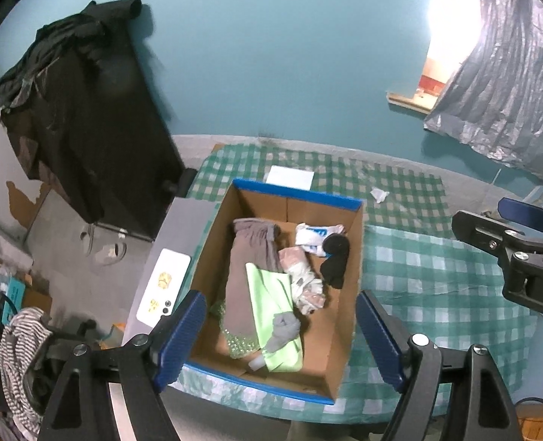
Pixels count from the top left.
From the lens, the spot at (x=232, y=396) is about 0.303 meters away.
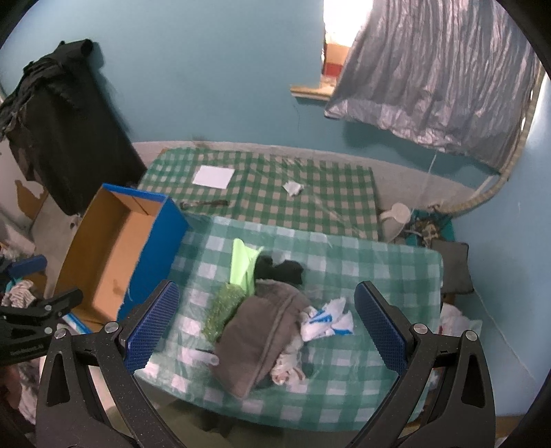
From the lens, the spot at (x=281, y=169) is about 0.945 meters away.
